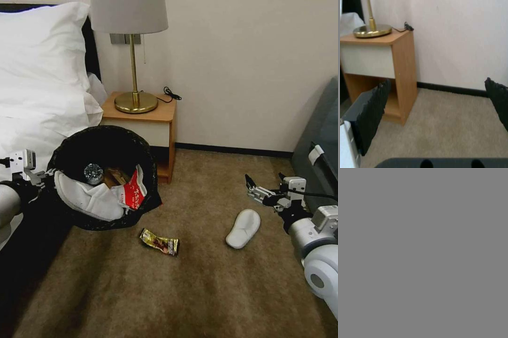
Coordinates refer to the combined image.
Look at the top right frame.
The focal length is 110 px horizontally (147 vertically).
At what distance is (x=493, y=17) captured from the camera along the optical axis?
721 millimetres

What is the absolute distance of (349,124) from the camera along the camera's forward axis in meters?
0.072

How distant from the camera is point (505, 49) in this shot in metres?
0.766

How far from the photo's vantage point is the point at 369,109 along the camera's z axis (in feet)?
0.282

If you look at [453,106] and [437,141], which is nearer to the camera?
[437,141]

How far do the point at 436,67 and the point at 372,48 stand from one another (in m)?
0.525

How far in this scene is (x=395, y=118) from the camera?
0.813 meters

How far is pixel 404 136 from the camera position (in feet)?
2.389

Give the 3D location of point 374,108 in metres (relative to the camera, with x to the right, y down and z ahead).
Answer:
(-0.040, 0.015, 0.092)

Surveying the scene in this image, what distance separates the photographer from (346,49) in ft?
2.225

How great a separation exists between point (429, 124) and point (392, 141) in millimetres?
256

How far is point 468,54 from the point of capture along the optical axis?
85.8cm

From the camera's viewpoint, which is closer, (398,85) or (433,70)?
(398,85)

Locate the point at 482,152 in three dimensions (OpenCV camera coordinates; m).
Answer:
(0.323, 0.286, 0.611)

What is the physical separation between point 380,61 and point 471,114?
0.672 metres

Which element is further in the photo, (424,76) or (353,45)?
(424,76)

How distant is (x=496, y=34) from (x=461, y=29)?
23.2 centimetres
